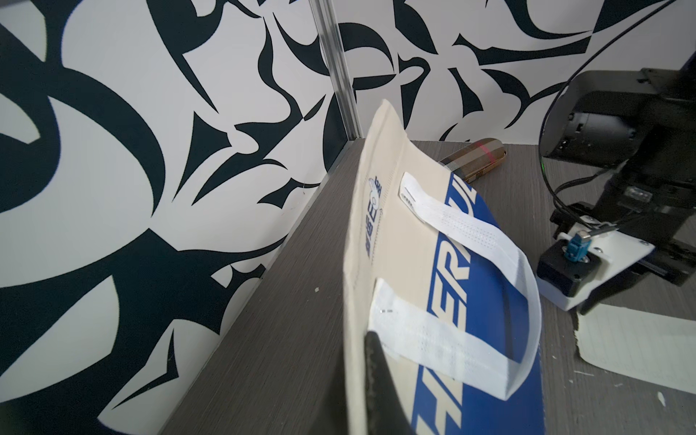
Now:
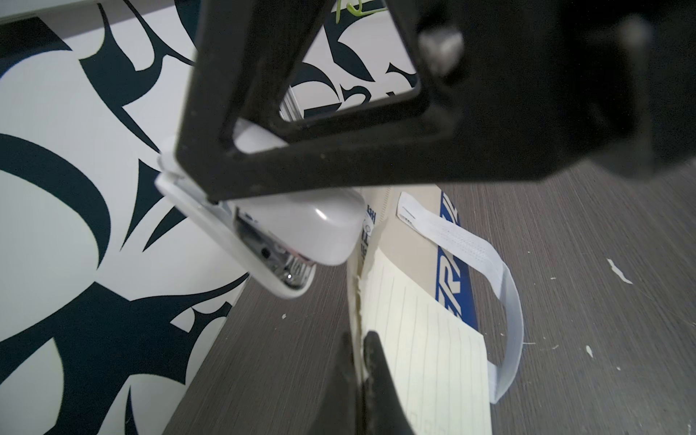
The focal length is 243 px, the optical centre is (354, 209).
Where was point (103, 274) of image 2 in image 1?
[156, 222]
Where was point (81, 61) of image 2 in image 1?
[147, 1]
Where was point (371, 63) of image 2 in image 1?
[438, 32]
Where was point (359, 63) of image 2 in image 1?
[424, 31]
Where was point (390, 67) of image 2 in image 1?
[459, 39]
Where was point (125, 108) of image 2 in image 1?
[185, 56]
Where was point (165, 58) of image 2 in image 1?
[226, 5]
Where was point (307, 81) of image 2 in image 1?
[362, 46]
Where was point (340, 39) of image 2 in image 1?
[407, 2]
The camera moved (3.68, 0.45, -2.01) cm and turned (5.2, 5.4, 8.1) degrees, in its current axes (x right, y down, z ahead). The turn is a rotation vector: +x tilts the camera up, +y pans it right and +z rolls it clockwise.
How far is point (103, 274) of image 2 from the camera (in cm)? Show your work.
Same point in image 1: (156, 222)
Lens distortion: small
Corrected for the turn = (156, 222) rotated by (-5.2, -5.4, -8.1) degrees = (117, 279)
Parallax in x = 117 - 103 = 14 px
Pixels from centre = 117 - 354 = -237 px
Depth = (focal length * move right - pixels from centre * move ahead) / parallax = (243 * 3.68 - (-237) * (-2.01)) / 14 = (894.24 - 476.37) / 14 = 417.87 / 14 = 29.8 cm
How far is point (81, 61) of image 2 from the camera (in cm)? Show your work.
Same point in image 1: (147, 1)
Lens distortion: small, but non-square pixels can throw off triangulation
Estimated depth ~ 27.4 cm
